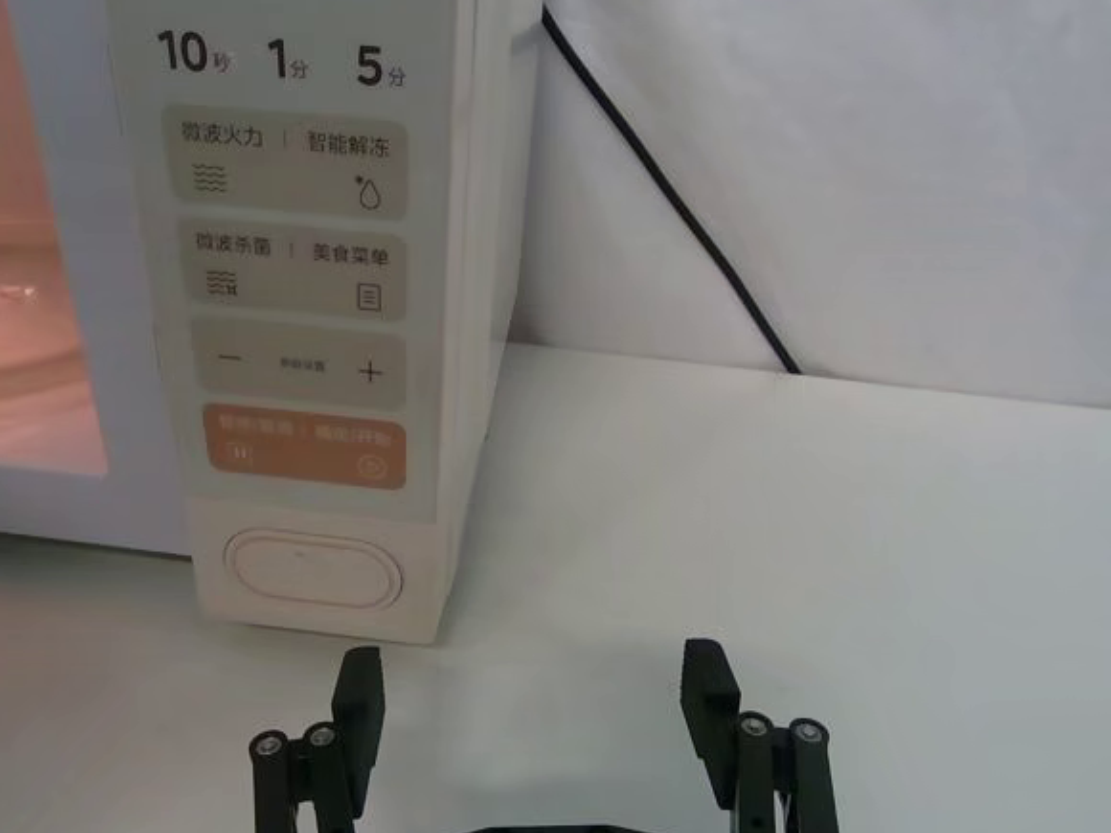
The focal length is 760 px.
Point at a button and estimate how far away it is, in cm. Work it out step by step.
Pixel: (317, 573)
Edge pixels: (225, 560), (398, 579)
Span in pixels = sqrt((398 - 225)^2 + (579 - 560)^2) = 174 px
Physical span ≈ 5.6 cm
Depth = focal length * physical span / span in pixels = 760 * 5.6 / 174 = 24.5 cm
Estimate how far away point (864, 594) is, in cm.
31.6
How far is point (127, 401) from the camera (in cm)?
21.4
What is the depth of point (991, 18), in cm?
38.1
